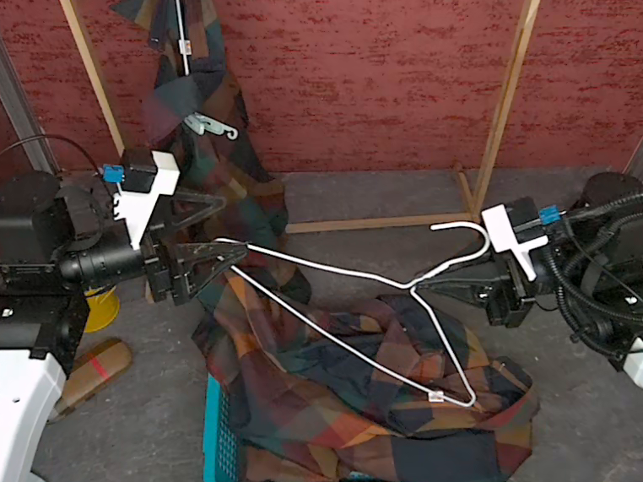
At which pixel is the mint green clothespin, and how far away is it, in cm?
(199, 123), 70.1 cm
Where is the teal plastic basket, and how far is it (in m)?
(224, 455), 0.809 m
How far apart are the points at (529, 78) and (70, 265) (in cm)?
85.0
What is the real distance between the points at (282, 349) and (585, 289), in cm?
37.2
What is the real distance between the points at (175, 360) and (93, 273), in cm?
42.6
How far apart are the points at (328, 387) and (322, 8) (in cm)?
58.8
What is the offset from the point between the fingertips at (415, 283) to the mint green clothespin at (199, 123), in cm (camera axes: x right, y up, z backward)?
-23.4, 17.6, -8.3
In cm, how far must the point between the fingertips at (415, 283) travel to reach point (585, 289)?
15.9
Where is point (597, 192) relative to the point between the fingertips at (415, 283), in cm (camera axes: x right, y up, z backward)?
15.8, 8.8, 5.5
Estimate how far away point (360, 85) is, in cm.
109.0
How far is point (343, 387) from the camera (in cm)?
81.3
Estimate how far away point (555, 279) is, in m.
0.601
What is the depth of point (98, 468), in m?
0.866
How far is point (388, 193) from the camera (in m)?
1.219
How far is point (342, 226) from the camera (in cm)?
112.0
